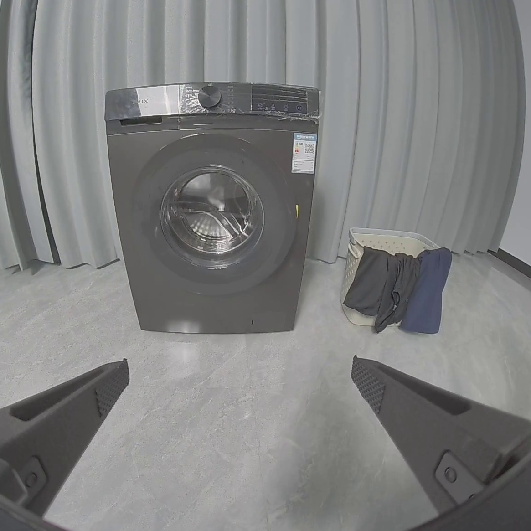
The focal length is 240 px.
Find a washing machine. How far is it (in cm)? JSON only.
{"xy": [213, 163], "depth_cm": 61.9}
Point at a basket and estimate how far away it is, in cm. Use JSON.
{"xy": [392, 241], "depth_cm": 96.2}
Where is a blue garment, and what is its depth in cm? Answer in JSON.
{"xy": [422, 316], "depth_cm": 72.9}
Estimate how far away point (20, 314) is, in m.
0.873
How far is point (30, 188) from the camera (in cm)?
107.2
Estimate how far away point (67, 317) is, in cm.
90.9
